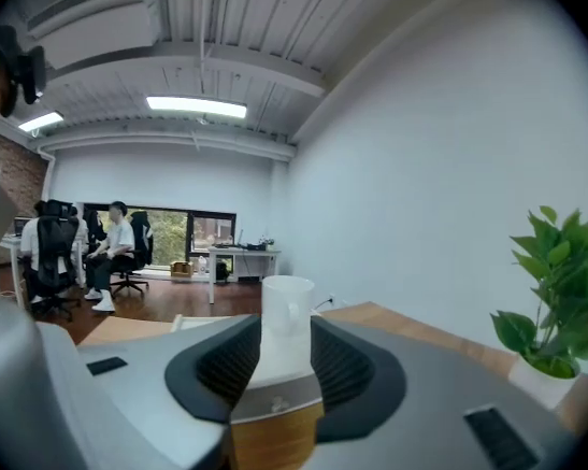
### Need depth of the point at (340, 150) from the camera. In feet, please.
5.2

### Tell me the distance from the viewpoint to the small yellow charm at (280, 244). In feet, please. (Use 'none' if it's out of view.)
none

